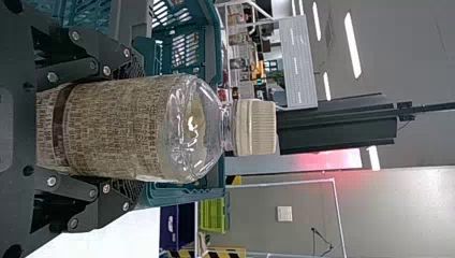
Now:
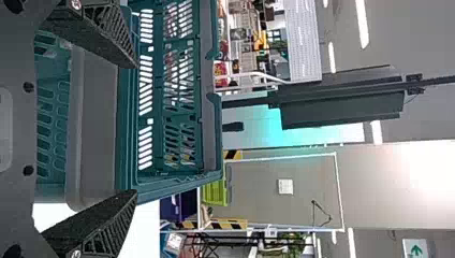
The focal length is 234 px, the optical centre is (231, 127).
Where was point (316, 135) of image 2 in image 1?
[312, 161]
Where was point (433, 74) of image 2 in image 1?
[421, 102]
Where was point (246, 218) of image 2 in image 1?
[244, 247]
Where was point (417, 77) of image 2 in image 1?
[408, 105]
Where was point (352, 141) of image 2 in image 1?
[350, 167]
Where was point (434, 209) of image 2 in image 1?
[437, 237]
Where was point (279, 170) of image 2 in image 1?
[278, 196]
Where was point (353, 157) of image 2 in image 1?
[352, 183]
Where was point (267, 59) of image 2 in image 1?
[264, 88]
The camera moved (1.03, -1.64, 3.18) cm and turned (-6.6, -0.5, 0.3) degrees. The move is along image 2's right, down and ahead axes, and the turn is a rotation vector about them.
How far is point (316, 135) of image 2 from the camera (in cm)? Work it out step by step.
In image 1: (312, 161)
Lens distortion: small
Without the rotation = (312, 161) rotated by (6.6, 0.5, -0.3) degrees = (314, 133)
Parallax in x = 314 - 316 = -2 px, too small to triangulate
Estimated depth: about 213.0 cm
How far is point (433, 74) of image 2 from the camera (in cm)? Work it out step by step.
In image 1: (421, 102)
Lens distortion: small
Without the rotation = (421, 102) rotated by (6.6, 0.5, -0.3) degrees = (428, 73)
Parallax in x = 428 - 433 = -5 px, too small to triangulate
Estimated depth: about 237.5 cm
